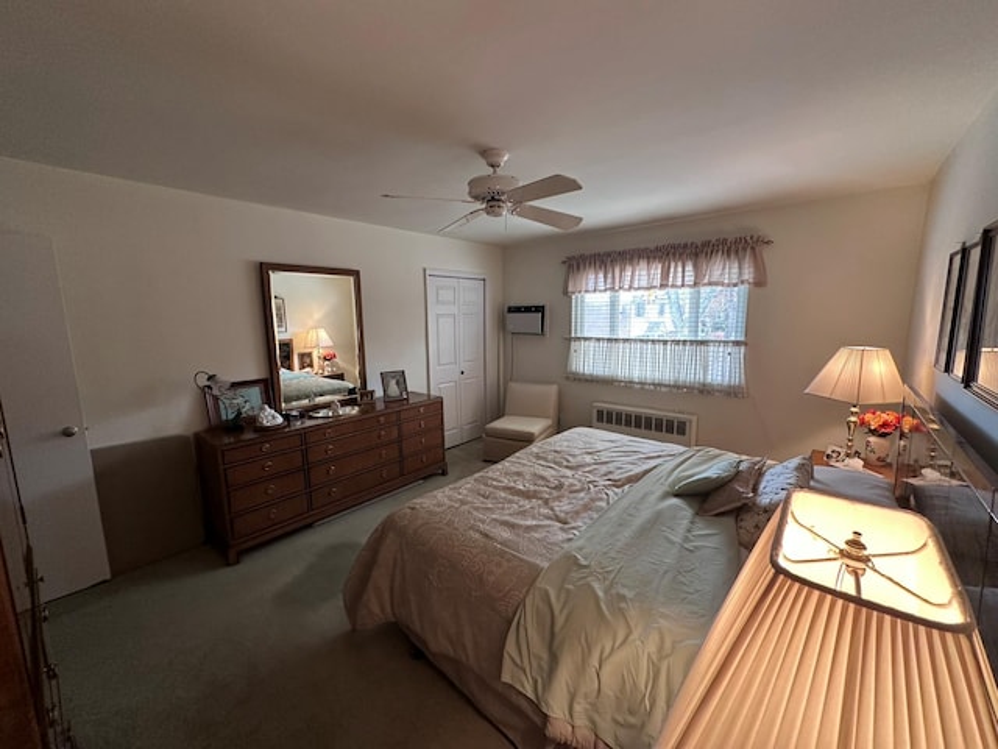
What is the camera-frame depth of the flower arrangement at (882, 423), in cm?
238.1
